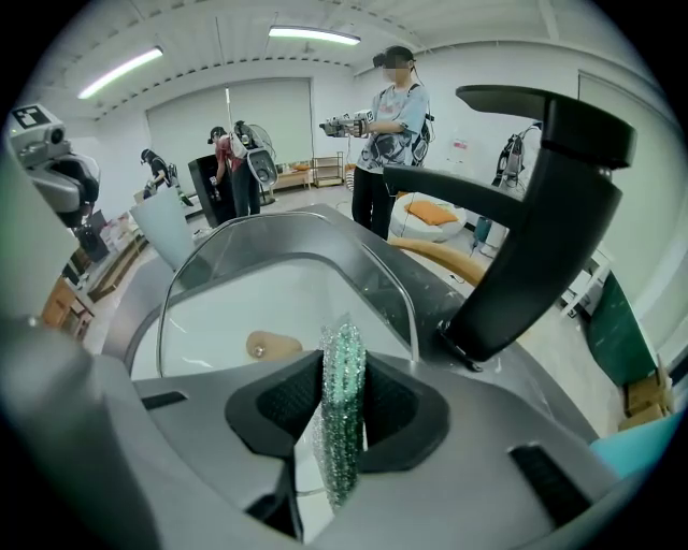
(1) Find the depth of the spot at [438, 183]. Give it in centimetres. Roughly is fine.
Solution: 11 centimeters or so.
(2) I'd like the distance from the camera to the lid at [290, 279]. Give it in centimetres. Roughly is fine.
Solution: Around 21 centimeters.
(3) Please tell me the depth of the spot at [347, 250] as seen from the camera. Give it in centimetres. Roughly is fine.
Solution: About 24 centimeters from the camera.
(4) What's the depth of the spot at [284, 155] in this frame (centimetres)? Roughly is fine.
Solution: Depth: 319 centimeters.
